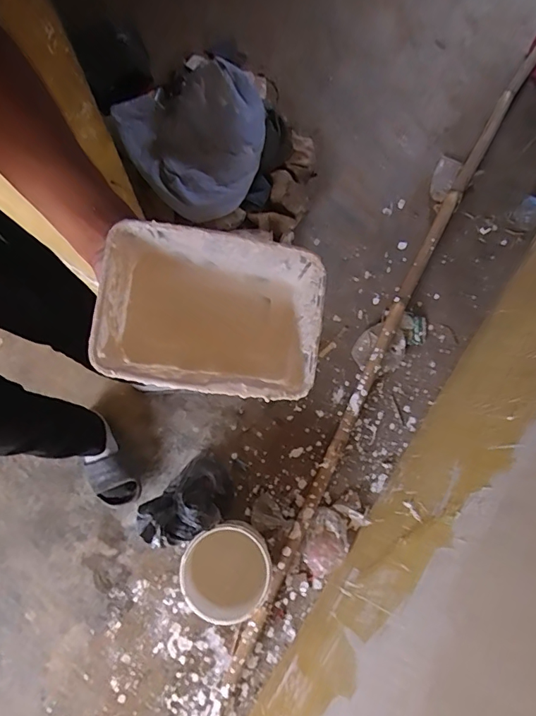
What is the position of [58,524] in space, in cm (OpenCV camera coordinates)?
(-50.1, 39.8, 108.5)

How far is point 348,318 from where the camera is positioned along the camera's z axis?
124.6 centimetres

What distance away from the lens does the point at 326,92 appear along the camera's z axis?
1426mm

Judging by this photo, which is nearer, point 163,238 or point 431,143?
point 163,238

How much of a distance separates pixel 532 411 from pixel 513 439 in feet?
0.147

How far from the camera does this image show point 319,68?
4.723 feet

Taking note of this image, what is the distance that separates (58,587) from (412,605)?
2.727 feet

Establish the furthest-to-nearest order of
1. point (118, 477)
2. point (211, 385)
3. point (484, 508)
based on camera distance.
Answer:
1. point (118, 477)
2. point (484, 508)
3. point (211, 385)

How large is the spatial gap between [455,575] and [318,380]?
686 millimetres

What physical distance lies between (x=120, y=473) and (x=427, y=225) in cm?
106.0

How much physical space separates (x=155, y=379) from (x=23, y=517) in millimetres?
963

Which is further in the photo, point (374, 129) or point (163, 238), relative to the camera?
point (374, 129)

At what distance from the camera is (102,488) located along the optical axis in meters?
1.054

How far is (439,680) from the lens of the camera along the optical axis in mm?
432

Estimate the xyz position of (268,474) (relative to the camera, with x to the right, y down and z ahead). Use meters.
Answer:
(0.001, 0.289, 1.127)

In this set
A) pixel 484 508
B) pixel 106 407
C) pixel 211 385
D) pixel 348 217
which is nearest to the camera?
pixel 211 385

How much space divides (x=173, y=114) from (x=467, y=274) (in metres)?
0.883

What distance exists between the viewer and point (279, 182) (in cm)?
125.8

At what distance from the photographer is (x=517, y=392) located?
0.682m

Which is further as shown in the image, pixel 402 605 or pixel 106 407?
pixel 106 407

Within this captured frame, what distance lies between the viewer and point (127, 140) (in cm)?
111.0

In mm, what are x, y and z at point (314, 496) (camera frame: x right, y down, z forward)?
(109, 323, 1060)

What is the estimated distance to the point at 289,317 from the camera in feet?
1.340
